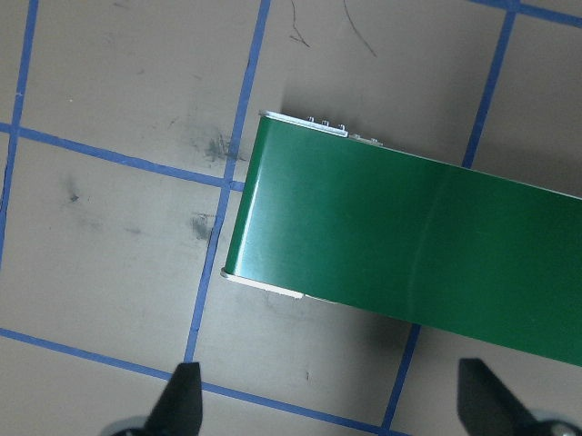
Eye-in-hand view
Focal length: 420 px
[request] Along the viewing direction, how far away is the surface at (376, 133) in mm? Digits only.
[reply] 442
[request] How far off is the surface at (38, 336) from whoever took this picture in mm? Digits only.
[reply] 495
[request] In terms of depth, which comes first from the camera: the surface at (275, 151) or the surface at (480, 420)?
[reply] surface at (480, 420)
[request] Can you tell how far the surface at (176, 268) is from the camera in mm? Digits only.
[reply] 474
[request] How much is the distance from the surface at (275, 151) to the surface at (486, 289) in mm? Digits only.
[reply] 231
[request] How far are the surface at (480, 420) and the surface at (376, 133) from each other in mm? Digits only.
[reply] 349
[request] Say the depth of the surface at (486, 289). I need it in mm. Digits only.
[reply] 385
